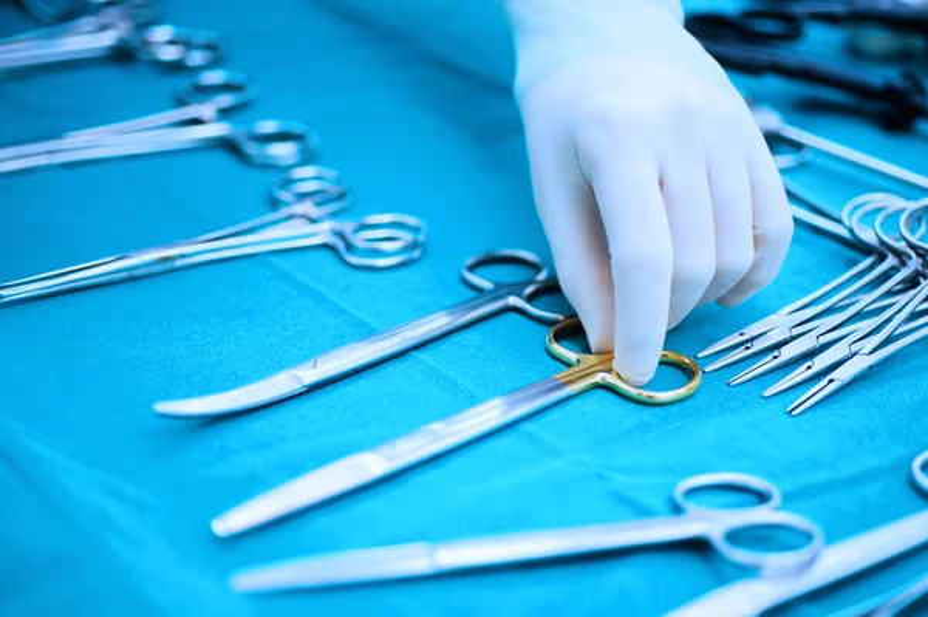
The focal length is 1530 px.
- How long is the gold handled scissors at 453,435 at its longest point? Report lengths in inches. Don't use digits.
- Six inches
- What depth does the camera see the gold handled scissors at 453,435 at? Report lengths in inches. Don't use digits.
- Twenty inches
